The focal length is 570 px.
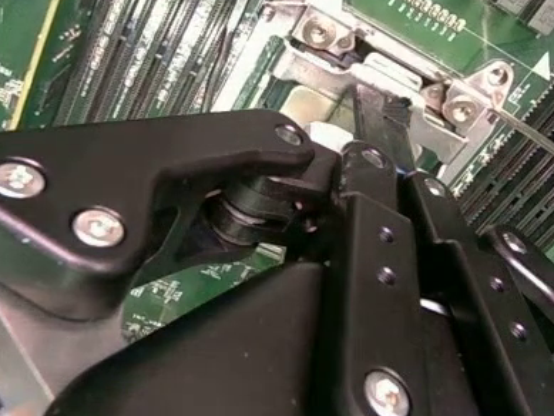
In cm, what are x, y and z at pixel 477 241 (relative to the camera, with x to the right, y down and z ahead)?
(4.4, 0.7, 12.0)

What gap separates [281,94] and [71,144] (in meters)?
0.085

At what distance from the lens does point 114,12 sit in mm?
148

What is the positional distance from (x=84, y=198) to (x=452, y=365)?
57mm

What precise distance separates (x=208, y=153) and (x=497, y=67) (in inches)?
3.74

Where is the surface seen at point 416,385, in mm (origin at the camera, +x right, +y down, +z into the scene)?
(17, 21, 68)

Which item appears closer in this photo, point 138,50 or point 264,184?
point 264,184

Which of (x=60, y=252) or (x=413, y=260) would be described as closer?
(x=60, y=252)

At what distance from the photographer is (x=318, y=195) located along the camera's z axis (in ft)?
0.372

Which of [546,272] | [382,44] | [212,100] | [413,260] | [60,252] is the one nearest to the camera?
[60,252]

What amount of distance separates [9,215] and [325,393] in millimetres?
41

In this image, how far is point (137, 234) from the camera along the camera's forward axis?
0.244 ft

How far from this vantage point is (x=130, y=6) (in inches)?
5.80

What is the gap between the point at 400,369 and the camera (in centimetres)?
6.8

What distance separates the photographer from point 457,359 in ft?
0.279

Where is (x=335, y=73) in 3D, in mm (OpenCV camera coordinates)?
(16, -37, 153)

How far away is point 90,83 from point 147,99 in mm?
16

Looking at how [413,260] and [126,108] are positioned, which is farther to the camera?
[126,108]

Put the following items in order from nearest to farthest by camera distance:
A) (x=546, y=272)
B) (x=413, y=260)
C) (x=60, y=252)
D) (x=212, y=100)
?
(x=60, y=252) < (x=413, y=260) < (x=546, y=272) < (x=212, y=100)

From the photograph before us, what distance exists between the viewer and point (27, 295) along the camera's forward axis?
7.1cm

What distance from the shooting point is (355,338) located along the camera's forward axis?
70 millimetres

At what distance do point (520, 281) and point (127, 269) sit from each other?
7.7cm

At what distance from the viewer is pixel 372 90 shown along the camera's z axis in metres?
0.154
